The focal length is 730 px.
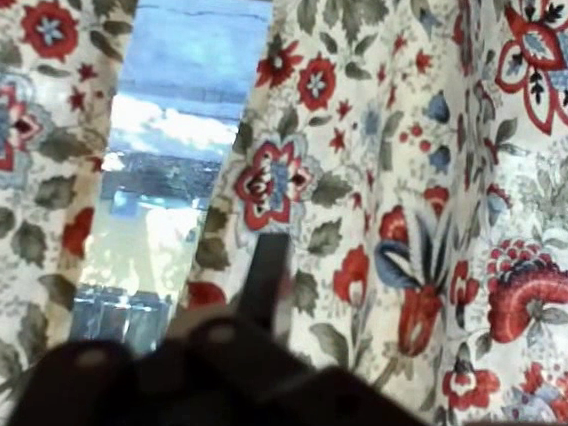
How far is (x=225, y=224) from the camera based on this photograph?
26.5cm

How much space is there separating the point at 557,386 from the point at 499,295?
38 mm

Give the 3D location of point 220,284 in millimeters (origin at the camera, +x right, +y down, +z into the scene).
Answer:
(-22, 25, 263)

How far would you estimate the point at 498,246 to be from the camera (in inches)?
10.48

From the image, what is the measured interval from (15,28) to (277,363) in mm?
199

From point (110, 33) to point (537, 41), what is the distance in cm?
16.1

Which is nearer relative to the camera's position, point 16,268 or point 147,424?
point 147,424

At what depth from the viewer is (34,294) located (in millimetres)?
267

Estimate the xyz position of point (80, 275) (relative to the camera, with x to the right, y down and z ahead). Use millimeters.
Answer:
(-73, 22, 275)

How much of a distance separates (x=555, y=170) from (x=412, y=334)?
0.101 metres

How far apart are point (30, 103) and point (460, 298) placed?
6.55 inches

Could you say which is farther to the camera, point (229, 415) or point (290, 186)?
point (290, 186)

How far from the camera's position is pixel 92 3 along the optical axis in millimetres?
272

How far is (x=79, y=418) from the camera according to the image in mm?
99

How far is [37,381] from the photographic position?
0.107 metres

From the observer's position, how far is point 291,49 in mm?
261

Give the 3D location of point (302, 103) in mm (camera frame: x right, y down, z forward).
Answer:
(7, -39, 257)

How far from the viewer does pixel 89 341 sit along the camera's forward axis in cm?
11.2

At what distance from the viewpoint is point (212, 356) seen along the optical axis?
11.2 centimetres

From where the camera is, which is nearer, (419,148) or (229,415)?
(229,415)

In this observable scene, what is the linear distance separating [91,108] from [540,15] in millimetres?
172
